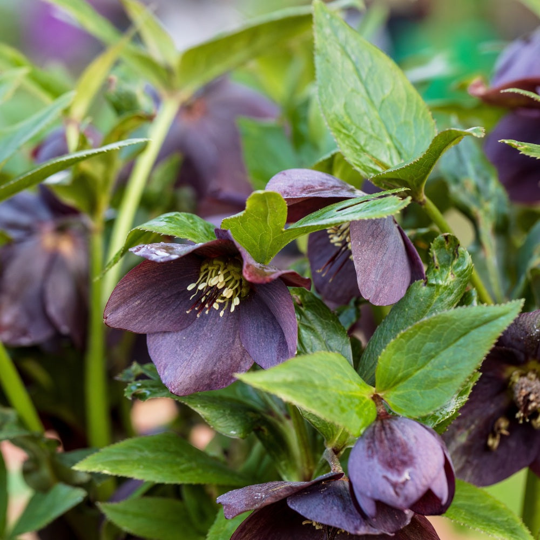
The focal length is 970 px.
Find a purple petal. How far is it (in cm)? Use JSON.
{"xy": [265, 494], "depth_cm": 26.3}
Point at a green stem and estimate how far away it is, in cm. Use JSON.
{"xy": [97, 352], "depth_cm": 40.1}
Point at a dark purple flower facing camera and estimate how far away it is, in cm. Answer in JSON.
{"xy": [206, 311], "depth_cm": 29.9}
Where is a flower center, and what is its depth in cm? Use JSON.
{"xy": [218, 285], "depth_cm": 29.6}
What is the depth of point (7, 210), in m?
0.425
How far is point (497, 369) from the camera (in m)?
0.324
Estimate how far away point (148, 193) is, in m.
0.444
